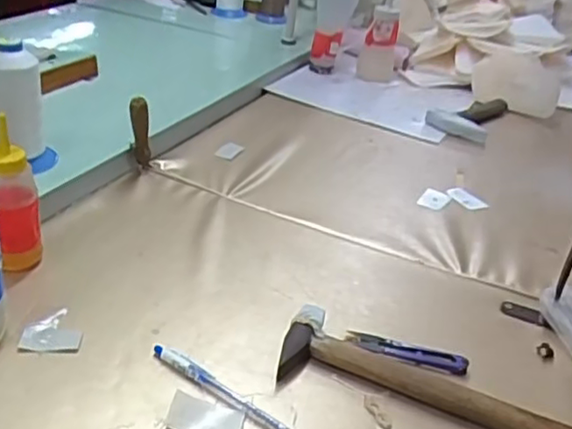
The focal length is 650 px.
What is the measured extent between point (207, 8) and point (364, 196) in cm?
72.8

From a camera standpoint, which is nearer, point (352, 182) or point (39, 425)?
point (39, 425)

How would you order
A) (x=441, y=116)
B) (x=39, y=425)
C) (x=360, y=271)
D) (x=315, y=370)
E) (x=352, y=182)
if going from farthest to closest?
(x=441, y=116)
(x=352, y=182)
(x=360, y=271)
(x=315, y=370)
(x=39, y=425)

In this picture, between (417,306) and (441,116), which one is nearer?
(417,306)

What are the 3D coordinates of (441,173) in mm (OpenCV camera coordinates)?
(206, -54, 889)

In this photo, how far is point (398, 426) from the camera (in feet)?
1.624

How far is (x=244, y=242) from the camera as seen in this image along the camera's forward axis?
68.8 centimetres

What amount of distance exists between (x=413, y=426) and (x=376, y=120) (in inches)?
23.50

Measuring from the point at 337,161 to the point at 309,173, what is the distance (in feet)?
0.226

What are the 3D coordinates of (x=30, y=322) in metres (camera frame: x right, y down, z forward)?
(-0.215, 0.091, 0.536)

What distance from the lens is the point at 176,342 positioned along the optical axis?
0.536 metres

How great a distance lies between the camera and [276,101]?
1.024 m

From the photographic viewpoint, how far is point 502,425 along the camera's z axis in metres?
0.497

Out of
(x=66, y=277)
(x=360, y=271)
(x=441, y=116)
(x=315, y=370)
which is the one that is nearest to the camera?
(x=315, y=370)

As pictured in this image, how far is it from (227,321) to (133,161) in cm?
28.6

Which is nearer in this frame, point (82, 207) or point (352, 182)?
point (82, 207)

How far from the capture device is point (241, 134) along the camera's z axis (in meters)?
0.919

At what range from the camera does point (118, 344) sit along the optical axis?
0.533m

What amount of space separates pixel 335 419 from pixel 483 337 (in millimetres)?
191

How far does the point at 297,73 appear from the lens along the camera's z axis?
113.3 centimetres

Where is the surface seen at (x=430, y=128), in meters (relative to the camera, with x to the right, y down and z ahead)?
(0.219, -0.131, 1.013)

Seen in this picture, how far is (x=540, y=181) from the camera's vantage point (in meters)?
0.910

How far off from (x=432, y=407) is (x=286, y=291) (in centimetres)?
17.4
